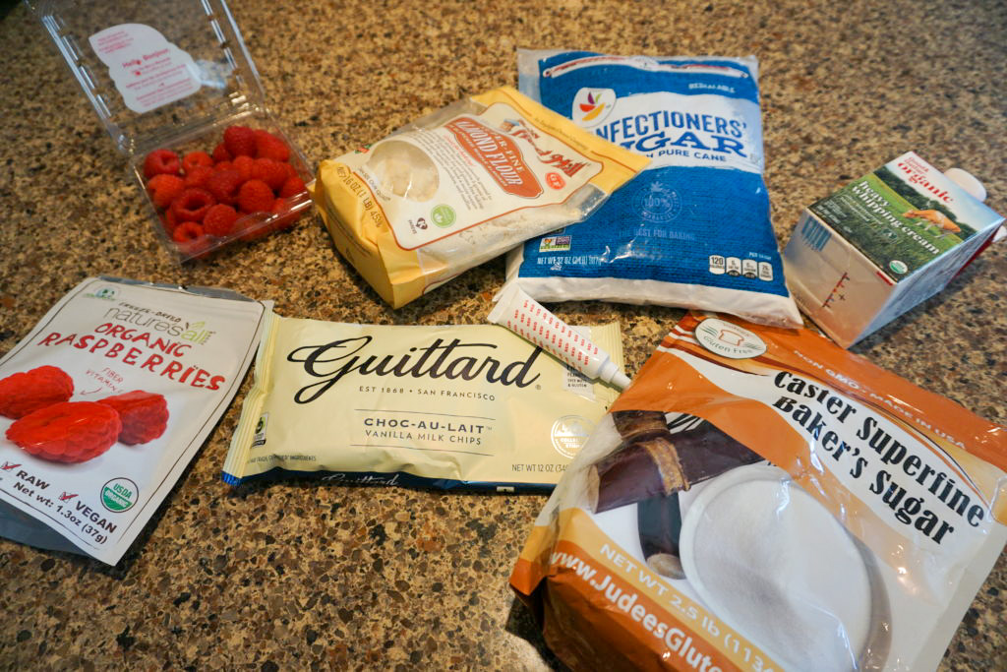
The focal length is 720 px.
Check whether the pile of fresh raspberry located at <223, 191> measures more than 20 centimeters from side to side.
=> No.
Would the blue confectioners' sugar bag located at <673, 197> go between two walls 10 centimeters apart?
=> No.
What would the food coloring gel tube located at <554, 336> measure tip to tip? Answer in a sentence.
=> It's about 9.7 centimeters long.
